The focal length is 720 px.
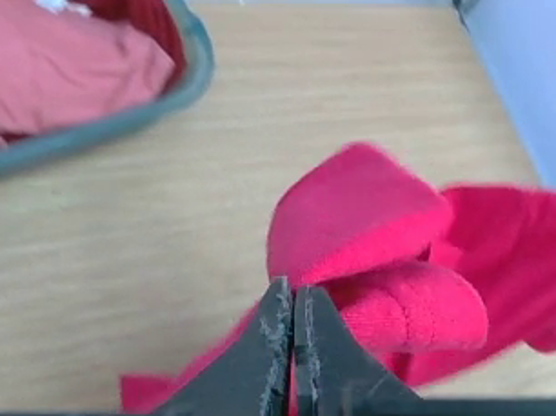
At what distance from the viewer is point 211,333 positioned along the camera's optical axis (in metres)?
0.635

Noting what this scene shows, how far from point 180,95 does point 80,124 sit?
9.6cm

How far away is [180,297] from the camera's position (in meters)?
0.640

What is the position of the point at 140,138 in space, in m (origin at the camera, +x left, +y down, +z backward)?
(0.133, -0.067, -0.702)

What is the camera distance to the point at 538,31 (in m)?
0.944

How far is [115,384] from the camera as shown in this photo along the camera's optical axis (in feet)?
1.917

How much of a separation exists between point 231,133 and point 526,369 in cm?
40.0

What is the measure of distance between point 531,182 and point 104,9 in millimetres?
550

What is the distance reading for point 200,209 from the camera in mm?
691

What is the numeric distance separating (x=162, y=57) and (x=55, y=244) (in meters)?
0.199

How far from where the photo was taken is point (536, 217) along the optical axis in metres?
0.353

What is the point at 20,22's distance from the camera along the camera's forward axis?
655 mm

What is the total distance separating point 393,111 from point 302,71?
0.397 ft

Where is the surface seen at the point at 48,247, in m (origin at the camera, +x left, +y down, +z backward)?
(0.195, 0.034, -0.617)

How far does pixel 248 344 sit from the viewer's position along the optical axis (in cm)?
10.9

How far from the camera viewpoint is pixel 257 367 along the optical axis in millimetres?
99

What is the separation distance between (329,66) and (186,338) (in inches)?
15.31

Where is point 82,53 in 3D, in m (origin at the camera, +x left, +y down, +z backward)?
(0.178, -0.141, -0.663)
